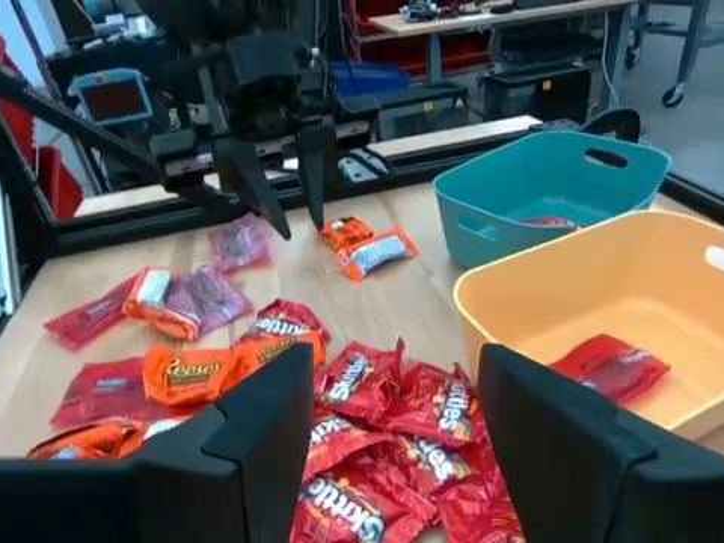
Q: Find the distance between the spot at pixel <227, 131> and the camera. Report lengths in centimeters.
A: about 35.8 cm
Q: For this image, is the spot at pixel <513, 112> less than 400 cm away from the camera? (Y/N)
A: Y
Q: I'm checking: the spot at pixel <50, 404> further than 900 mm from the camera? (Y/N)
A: N
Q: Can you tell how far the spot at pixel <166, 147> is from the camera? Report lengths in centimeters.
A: about 34.9 cm
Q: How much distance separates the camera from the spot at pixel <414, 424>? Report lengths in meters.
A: about 0.305 m
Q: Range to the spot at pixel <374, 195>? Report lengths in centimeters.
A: about 64.8 cm
